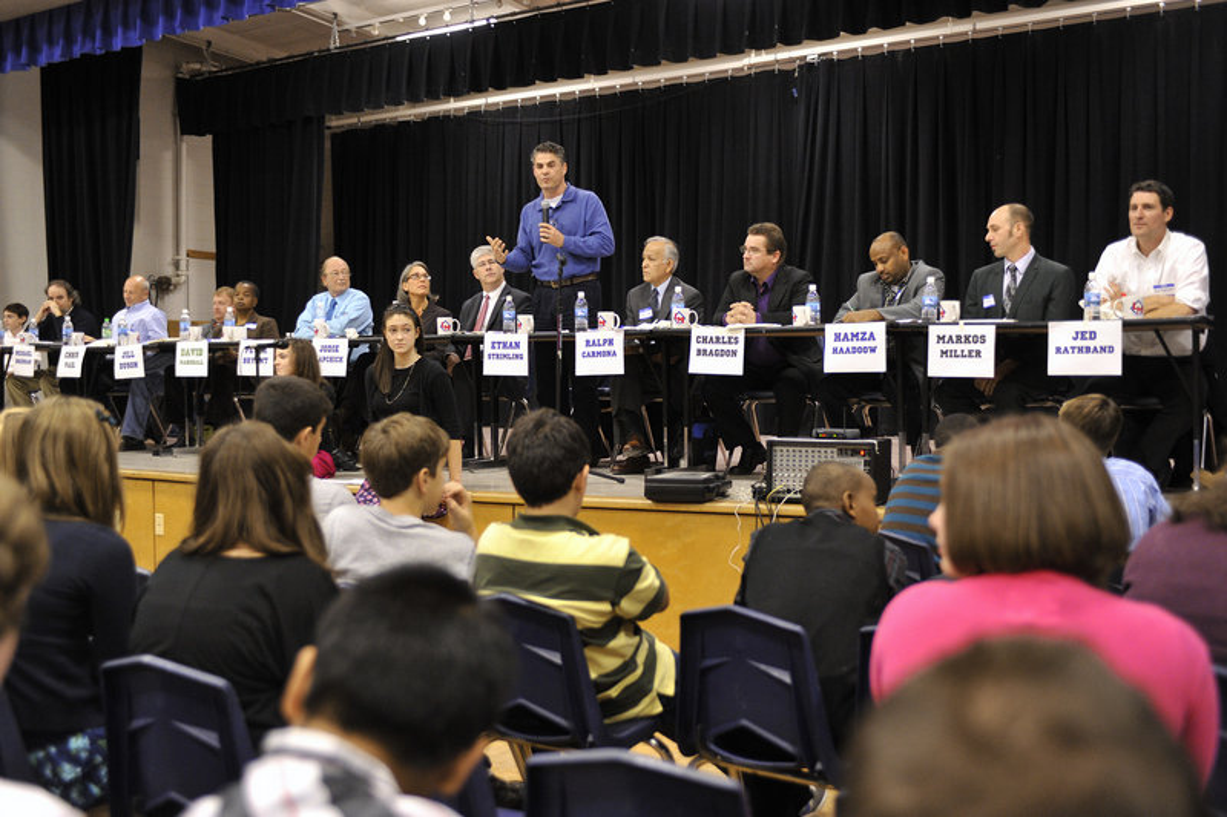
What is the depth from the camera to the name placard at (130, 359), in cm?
612.9
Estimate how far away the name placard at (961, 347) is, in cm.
406.6
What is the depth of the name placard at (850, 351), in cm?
425.4
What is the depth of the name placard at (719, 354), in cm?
455.5
